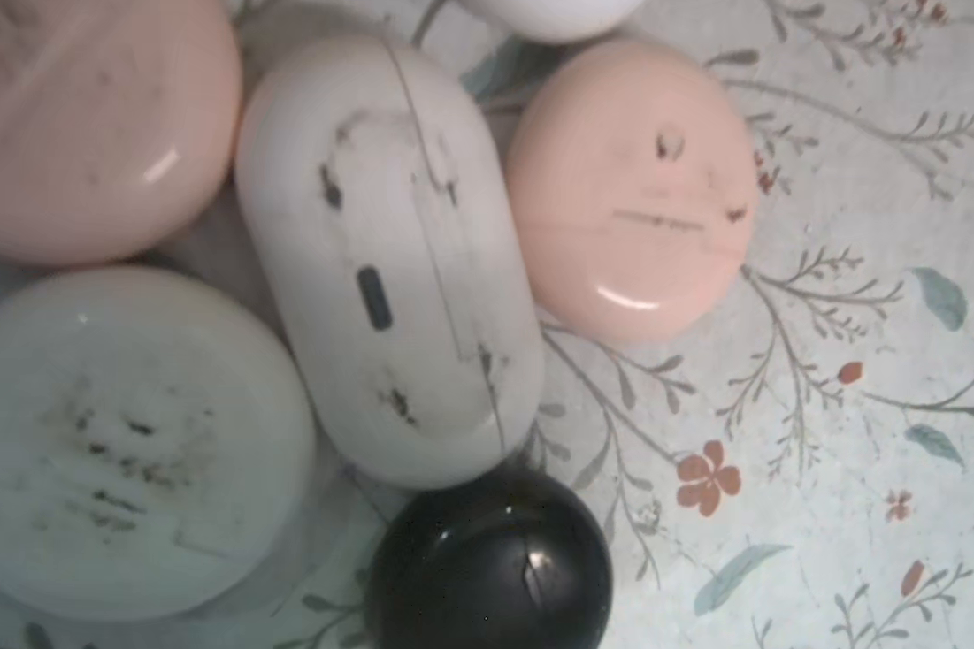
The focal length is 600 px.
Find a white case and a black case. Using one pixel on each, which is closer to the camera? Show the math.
White case: at (387, 260), depth ≈ 8.5 cm
Black case: at (488, 599), depth ≈ 10.7 cm
Depths: 8.5 < 10.7
Closer: white case
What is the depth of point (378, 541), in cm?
11.9
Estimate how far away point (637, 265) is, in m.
0.104
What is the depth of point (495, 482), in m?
0.106
